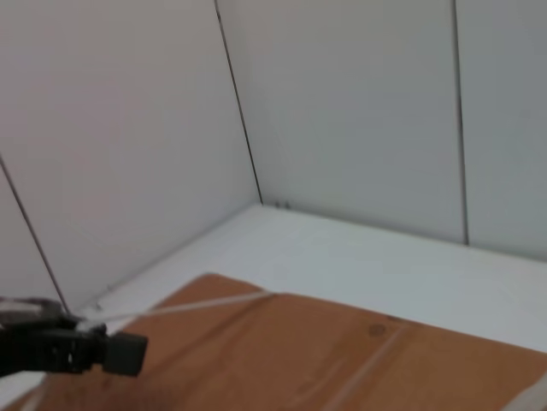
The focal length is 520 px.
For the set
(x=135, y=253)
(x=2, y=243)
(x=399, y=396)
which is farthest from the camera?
(x=135, y=253)

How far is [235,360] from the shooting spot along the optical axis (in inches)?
22.90

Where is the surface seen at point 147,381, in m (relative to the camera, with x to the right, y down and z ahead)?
(-0.148, 0.196, 0.585)

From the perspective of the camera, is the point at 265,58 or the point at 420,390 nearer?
the point at 420,390

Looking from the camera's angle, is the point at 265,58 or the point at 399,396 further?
the point at 265,58

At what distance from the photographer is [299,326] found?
613 mm

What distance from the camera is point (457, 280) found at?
653 mm

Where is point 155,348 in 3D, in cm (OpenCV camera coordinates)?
(-15.2, 17.4, 64.1)

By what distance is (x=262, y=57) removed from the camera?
86.9 centimetres

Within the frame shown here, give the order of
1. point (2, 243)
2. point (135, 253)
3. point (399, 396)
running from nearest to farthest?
point (399, 396), point (2, 243), point (135, 253)

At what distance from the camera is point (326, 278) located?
722mm

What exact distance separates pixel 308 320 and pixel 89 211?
0.41 meters

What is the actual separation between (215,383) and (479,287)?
33.1 cm

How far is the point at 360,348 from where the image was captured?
0.55 m

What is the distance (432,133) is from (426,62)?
0.303 ft

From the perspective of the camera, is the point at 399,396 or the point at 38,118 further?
the point at 38,118

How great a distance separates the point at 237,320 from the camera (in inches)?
25.78

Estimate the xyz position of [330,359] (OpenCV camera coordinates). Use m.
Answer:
(0.054, 0.161, 0.549)

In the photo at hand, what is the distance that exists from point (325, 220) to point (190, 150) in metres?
0.27

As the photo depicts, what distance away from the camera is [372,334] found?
0.57 metres

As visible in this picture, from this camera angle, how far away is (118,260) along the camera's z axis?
2.849 ft

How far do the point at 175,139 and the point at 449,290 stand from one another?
518 millimetres

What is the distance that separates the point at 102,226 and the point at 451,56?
1.890ft
